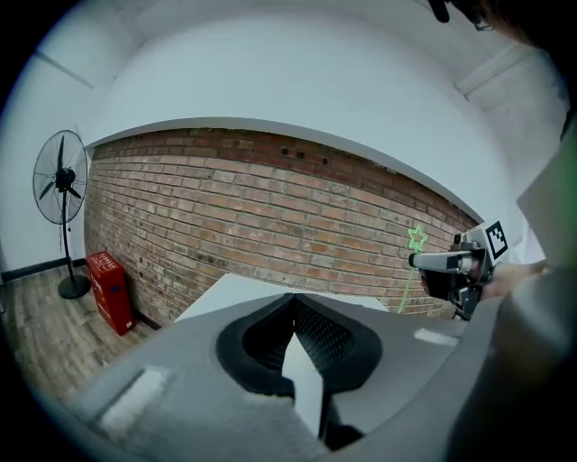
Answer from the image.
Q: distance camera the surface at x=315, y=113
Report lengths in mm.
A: 437 millimetres
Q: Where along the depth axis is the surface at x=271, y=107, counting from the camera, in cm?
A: 43 centimetres
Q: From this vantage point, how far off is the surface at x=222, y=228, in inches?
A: 24 inches
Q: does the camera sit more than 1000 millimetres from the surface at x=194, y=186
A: No
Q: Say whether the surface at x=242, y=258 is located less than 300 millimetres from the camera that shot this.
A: No
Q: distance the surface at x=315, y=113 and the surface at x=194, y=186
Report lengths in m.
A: 0.65 metres
